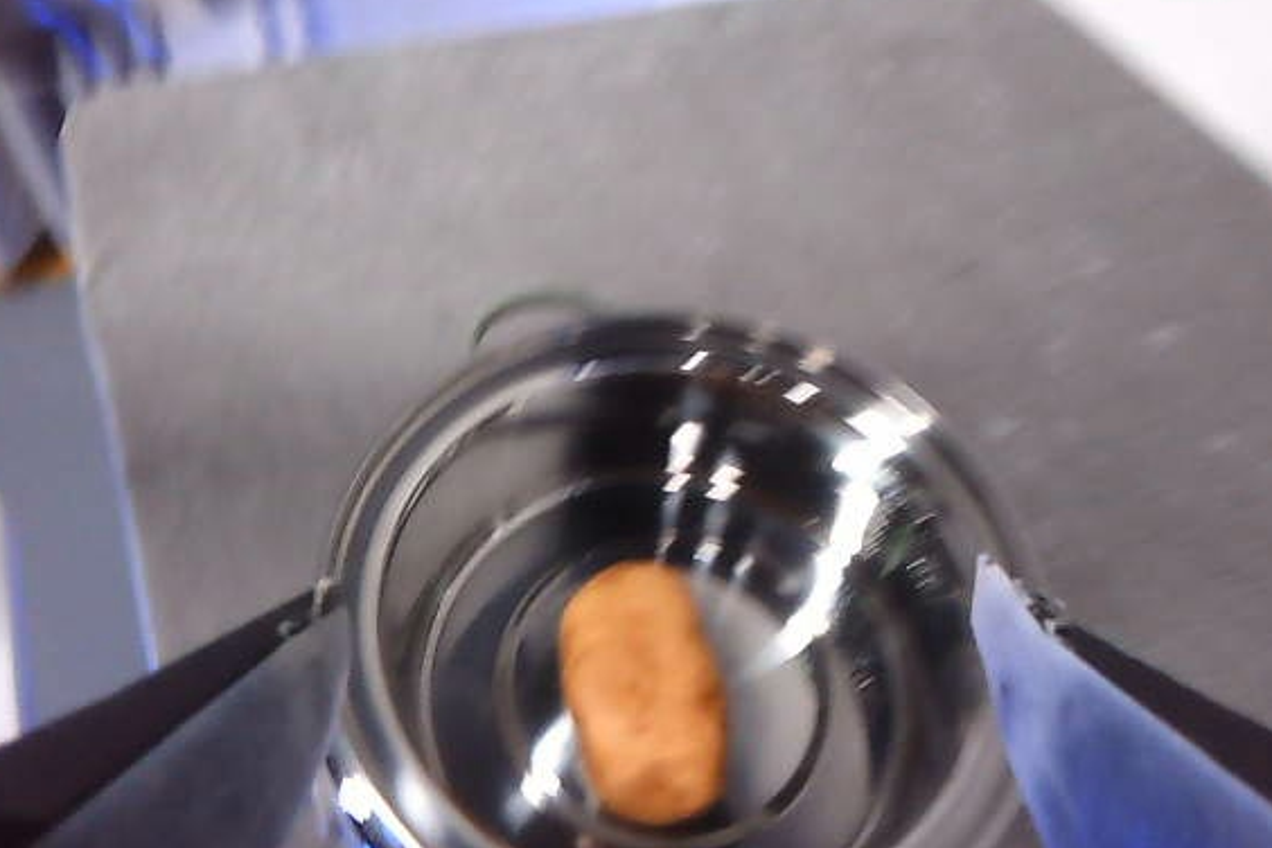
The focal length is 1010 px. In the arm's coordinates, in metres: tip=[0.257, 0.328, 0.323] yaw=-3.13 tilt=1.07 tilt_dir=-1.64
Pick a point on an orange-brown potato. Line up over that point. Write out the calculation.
Orange-brown potato: pixel (643, 691)
Going straight down, the gripper lands: below the picture
Error right in the picture ≈ 0.031 m
Error up in the picture ≈ 0.101 m
Picture right, in the arm's axes = (cos(yaw), sin(yaw)) = (cos(-3.13), sin(-3.13)) = (-1.000, -0.012)
Picture up, in the arm's axes = (-sin(yaw), cos(yaw)) = (0.012, -1.000)
Move = error right · picture right + error up · picture up = 0.031 · (-1.000, -0.012) + 0.101 · (0.012, -1.000) = (-0.030, -0.101) m
Target = tip + move = (0.257, 0.328) + (-0.030, -0.101) = (0.227, 0.227) m
Length of the move = √((-0.030)² + (-0.101)²) = 0.105 m
Lined up to begin with (within 0.02 m)? 0.105 ≥ 0.02, so no
